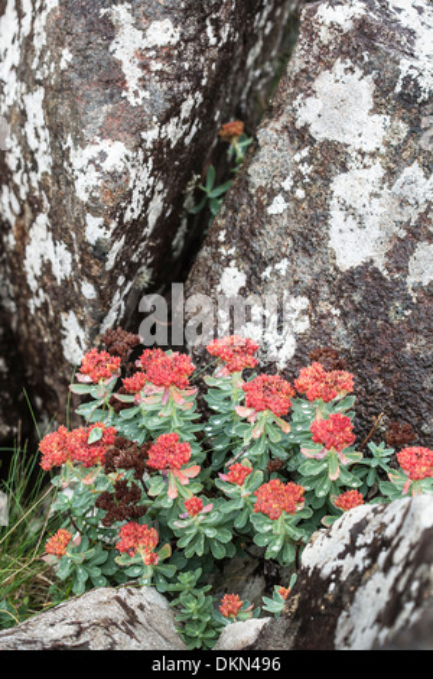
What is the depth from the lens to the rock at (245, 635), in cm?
206.6
